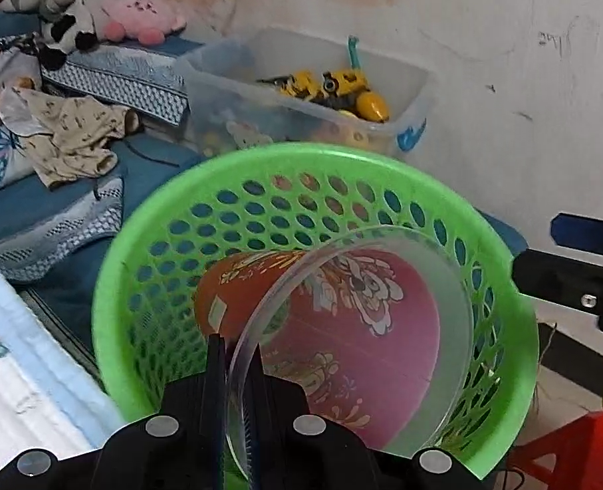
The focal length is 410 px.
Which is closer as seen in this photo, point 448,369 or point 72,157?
point 448,369

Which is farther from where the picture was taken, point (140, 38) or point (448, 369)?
point (140, 38)

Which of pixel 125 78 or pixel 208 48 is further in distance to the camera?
pixel 125 78

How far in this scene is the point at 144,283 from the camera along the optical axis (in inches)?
9.83

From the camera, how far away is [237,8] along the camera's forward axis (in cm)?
86.5

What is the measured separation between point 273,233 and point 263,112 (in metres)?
0.375

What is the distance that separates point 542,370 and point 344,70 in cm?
97.3

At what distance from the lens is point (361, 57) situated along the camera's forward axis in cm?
79.2

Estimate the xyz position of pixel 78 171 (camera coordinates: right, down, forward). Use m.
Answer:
(-0.480, -0.164, 0.788)

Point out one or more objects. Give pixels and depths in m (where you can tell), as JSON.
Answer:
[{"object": "green basket", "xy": [161, 257], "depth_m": 0.270}, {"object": "red paper cup", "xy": [334, 344]}]

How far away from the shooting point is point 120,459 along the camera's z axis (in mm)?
61

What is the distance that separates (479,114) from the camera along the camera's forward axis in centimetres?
75.8

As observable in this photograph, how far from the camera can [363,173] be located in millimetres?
323

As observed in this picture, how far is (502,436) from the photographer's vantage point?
7.08 inches

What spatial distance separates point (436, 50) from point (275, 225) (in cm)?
60.5

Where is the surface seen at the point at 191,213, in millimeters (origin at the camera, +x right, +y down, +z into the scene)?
(-79, -23, 288)

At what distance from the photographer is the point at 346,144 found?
2.082ft

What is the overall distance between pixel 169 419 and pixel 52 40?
123.1 centimetres
